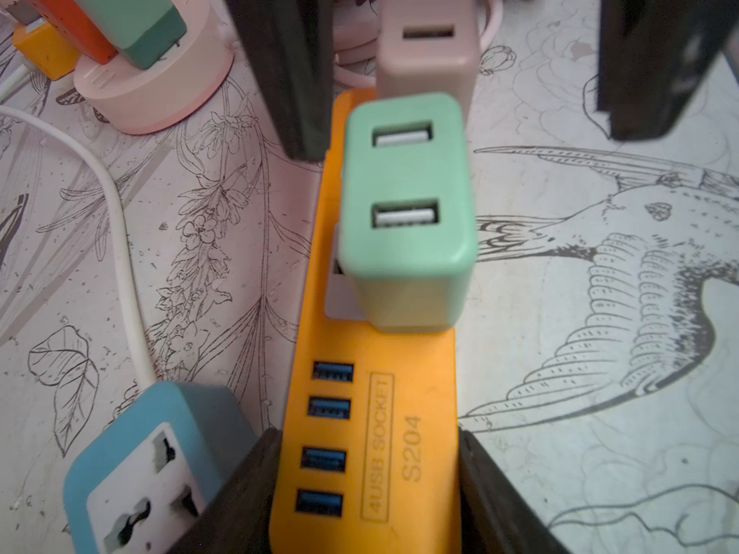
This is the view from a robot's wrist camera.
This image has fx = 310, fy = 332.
The mint-green USB plug at <404, 192> is at a depth of 6.3 cm.
The distance from the camera to the pale pink plug at <423, 51> comes out to 8.0 cm.
Looking through the camera, the pink round socket at <150, 86> is about 18.3 cm away.
The distance from the pink round socket at <150, 86> to the mint-green USB plug at <404, 192> is 20.3 cm.
Between the blue cube socket at <150, 466> and the spot at pixel <39, 117>, the one that comes first in depth is the blue cube socket at <150, 466>.
Of the spot at pixel <677, 153> and the spot at pixel <35, 27>, the lower depth value goes to the spot at pixel <677, 153>.
Depth-wise, of the spot at pixel <160, 123> and the spot at pixel <501, 408>, the nearer is the spot at pixel <501, 408>.
